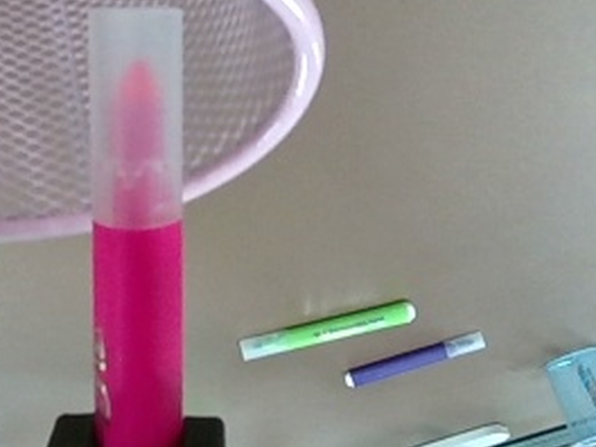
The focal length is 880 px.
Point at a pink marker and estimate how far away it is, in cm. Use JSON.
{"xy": [132, 41], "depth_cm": 13.4}
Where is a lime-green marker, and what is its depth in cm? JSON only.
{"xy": [398, 312], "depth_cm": 64.0}
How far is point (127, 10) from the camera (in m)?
0.134
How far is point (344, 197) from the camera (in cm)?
45.1
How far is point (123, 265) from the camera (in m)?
0.138
